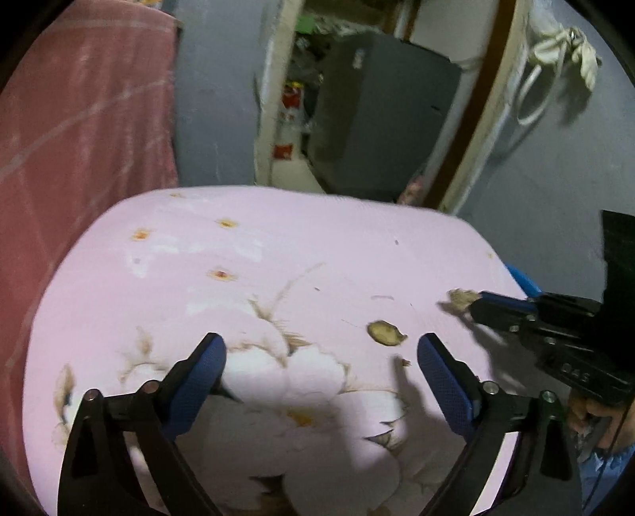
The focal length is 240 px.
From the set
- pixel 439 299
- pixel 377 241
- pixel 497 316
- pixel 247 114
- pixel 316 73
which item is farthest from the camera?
pixel 316 73

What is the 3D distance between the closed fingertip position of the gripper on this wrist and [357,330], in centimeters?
2.7

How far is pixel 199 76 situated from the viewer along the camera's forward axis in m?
0.359

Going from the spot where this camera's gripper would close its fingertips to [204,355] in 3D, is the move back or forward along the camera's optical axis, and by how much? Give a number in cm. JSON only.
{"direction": "back", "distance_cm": 4.2}

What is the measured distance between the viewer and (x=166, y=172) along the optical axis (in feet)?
1.262

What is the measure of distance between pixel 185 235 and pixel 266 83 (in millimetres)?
478

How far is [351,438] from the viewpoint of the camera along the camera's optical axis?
9.1 centimetres

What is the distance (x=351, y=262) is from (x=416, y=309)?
60 millimetres

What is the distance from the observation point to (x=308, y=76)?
45.30 inches

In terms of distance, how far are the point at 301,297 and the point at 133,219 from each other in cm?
15.0

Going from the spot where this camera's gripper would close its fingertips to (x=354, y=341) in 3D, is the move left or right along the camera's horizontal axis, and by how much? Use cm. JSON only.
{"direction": "right", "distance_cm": 2.1}

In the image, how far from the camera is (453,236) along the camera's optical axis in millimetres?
242

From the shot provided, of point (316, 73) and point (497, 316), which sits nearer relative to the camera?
point (497, 316)

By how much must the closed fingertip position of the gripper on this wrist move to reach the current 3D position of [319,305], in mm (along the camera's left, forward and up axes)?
(0, 21, 11)

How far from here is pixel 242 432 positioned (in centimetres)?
8.5

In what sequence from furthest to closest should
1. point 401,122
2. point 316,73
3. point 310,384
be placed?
point 316,73
point 401,122
point 310,384

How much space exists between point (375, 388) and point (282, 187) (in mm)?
1197

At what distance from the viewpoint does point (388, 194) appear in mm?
1206

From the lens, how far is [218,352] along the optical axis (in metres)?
0.101

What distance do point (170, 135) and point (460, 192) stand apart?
944 mm

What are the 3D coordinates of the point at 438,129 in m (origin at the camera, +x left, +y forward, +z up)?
(-0.587, 0.951, 0.678)

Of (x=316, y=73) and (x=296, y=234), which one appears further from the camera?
(x=316, y=73)

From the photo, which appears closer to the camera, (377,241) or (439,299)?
(439,299)

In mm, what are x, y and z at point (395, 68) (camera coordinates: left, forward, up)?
(-304, 692, 794)

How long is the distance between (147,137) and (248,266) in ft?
1.108

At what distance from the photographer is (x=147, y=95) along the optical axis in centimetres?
23.4

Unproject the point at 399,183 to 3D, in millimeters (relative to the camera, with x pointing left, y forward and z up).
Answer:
(-414, 1155, 433)
